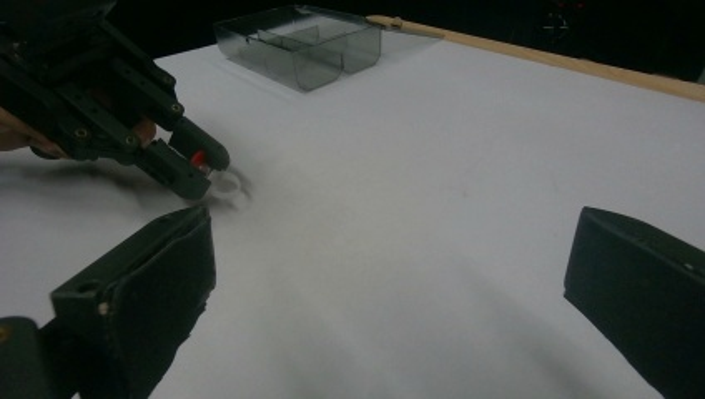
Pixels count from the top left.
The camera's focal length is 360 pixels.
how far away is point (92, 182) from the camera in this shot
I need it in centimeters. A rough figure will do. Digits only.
27

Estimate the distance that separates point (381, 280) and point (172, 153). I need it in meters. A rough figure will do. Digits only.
0.14

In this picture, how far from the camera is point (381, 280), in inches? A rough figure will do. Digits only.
7

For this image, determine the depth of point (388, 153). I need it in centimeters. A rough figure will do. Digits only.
28

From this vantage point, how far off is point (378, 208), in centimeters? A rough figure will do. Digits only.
23

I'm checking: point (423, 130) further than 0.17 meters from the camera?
yes

